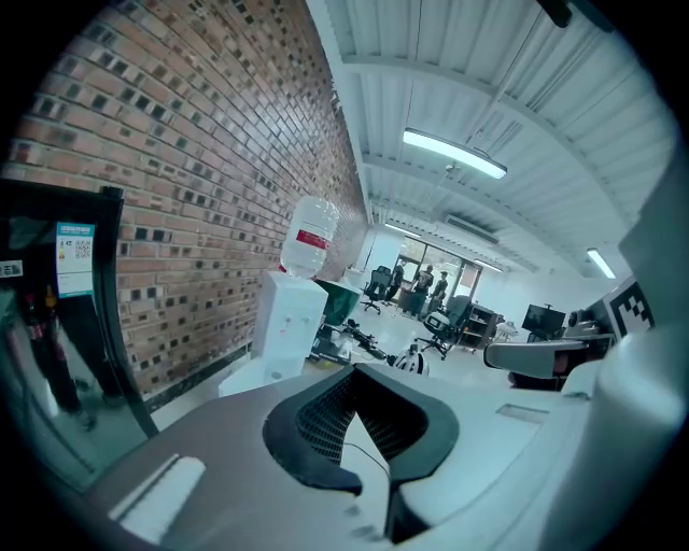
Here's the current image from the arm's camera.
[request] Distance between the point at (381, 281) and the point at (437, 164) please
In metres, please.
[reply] approximately 2.52 m
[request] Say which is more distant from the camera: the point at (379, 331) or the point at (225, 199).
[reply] the point at (379, 331)
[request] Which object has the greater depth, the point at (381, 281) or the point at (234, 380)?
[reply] the point at (381, 281)
